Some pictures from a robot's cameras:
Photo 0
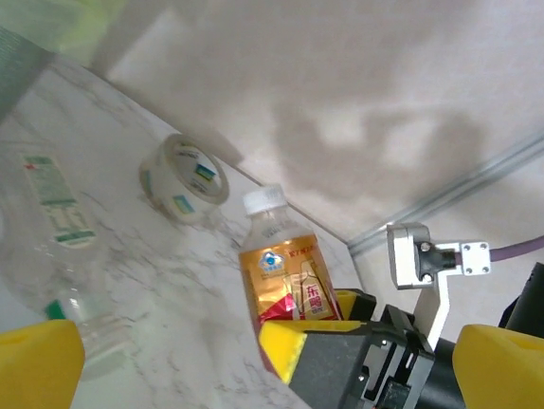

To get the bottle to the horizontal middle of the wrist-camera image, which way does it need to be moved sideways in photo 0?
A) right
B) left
A) right
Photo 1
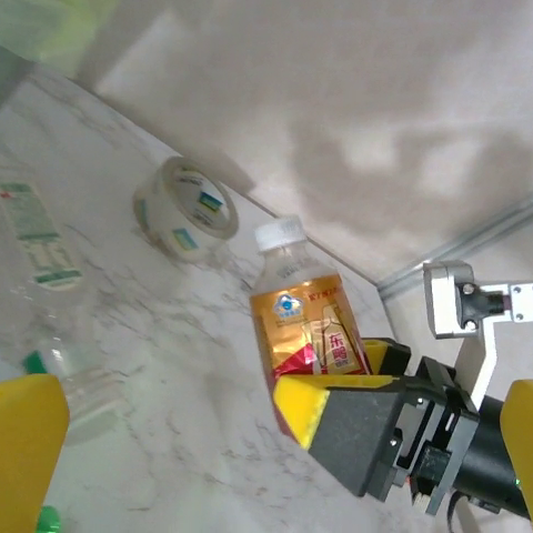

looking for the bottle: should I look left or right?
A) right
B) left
B) left
